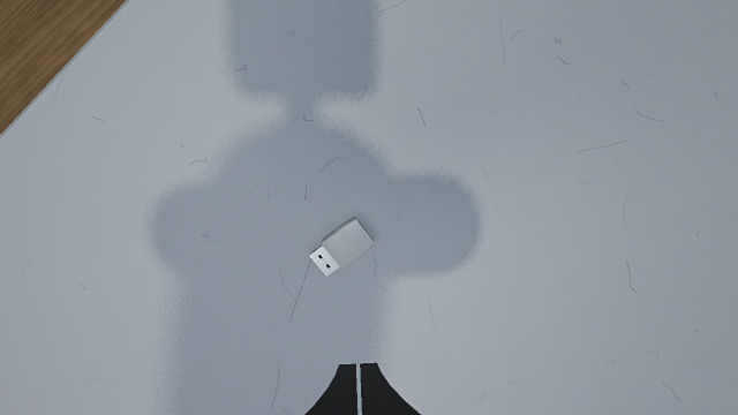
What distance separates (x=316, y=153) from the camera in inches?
9.42

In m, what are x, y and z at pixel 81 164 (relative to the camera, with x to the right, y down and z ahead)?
(-0.138, -0.021, 0.233)

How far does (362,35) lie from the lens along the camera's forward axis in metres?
0.229

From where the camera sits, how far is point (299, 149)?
0.782 ft

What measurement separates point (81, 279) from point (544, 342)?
245 millimetres

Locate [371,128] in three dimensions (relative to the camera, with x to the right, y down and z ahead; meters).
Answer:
(0.001, -0.039, 0.238)

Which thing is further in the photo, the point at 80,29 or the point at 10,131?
the point at 80,29

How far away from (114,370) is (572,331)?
24.6 cm

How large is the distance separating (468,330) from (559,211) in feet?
0.260

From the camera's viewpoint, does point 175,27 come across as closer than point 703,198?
Yes

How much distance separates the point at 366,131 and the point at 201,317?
12.8cm

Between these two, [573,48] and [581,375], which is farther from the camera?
[581,375]

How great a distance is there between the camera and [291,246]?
0.248m

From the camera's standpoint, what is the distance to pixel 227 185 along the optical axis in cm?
24.0

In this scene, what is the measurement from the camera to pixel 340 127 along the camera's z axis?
23.7 centimetres

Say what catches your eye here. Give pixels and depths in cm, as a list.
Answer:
- plug (341,247): 24.2 cm

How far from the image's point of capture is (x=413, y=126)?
0.786 feet

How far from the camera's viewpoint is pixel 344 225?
9.45 inches
